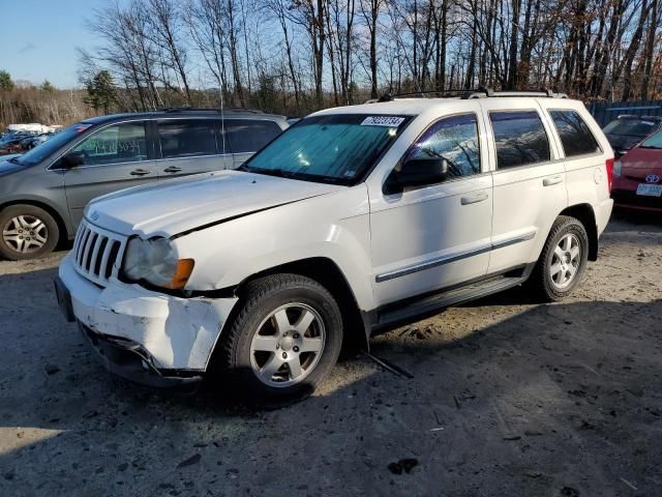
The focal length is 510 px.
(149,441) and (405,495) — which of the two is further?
(149,441)

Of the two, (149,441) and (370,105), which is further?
(370,105)

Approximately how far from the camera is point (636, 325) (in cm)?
404

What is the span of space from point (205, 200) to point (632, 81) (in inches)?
836

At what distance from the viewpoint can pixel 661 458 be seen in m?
2.49

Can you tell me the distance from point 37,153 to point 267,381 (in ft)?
17.1

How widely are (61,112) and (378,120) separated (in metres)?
64.8

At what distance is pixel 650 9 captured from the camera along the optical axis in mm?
18328

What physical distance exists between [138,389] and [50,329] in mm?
1410

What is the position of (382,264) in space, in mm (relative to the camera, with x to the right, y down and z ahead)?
(323, 101, 3234)

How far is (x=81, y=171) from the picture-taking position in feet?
20.7

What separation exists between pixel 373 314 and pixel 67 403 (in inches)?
75.8

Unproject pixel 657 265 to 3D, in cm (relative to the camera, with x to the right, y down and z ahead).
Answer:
(352, 18, 553)

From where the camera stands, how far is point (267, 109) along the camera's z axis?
22.4m

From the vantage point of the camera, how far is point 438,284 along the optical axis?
3.57 m

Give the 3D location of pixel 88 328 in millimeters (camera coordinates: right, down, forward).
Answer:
(-1353, 447, 2857)

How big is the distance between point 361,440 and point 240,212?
1.37 m

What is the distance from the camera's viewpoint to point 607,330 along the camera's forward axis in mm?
3959

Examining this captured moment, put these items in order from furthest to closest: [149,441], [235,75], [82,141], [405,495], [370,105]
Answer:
[235,75] > [82,141] > [370,105] > [149,441] > [405,495]

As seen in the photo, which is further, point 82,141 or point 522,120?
point 82,141

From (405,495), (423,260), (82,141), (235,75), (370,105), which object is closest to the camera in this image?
(405,495)

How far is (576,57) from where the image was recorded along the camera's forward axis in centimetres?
1858

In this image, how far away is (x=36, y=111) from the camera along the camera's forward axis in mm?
58250
